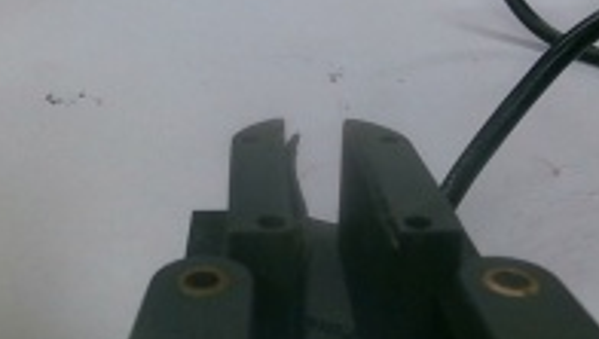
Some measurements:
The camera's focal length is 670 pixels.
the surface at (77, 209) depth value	0.239m
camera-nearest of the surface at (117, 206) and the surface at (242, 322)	The surface at (242, 322)
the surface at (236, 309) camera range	0.068m
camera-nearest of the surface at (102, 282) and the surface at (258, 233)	The surface at (258, 233)
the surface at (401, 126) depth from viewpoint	0.264m
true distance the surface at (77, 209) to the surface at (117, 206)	0.015m
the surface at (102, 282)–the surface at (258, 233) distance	0.142m
